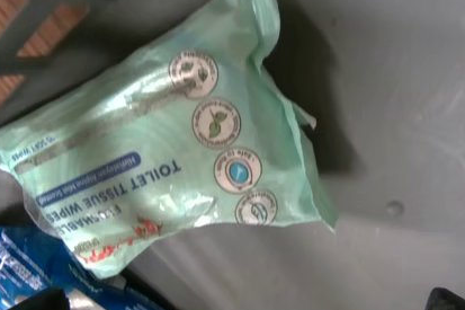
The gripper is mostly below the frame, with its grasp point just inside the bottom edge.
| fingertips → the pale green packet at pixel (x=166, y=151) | 0.050 meters. |
